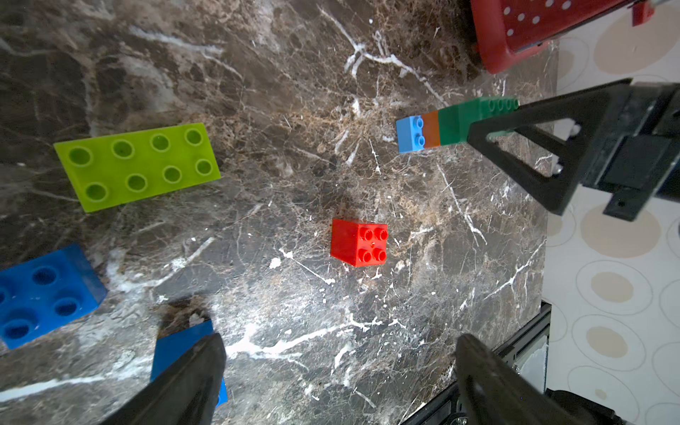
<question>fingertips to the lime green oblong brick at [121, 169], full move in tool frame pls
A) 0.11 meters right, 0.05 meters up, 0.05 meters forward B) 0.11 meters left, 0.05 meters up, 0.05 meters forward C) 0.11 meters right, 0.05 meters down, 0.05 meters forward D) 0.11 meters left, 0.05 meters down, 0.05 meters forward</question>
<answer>B</answer>
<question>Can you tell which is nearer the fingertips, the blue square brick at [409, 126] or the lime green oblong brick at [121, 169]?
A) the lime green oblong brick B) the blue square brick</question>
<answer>A</answer>
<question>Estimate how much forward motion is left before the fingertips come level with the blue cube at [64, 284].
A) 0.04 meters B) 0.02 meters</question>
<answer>B</answer>
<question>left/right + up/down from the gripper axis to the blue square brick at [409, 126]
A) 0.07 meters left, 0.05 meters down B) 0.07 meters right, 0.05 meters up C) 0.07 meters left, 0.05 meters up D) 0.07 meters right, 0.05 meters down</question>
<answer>B</answer>
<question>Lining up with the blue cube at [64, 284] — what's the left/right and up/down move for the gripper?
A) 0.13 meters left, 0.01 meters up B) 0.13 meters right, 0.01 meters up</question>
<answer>A</answer>
